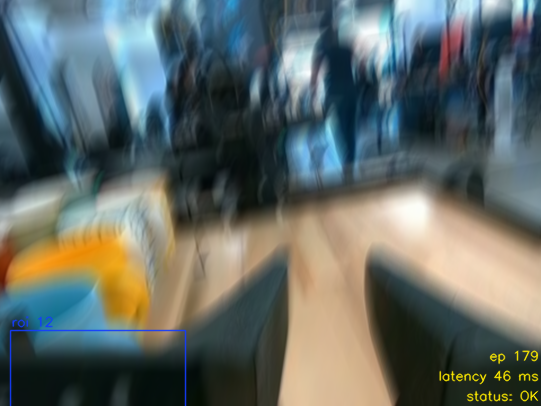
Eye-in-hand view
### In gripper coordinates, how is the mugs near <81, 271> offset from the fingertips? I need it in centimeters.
Head 17.2cm left, 8.4cm down and 14.0cm forward.

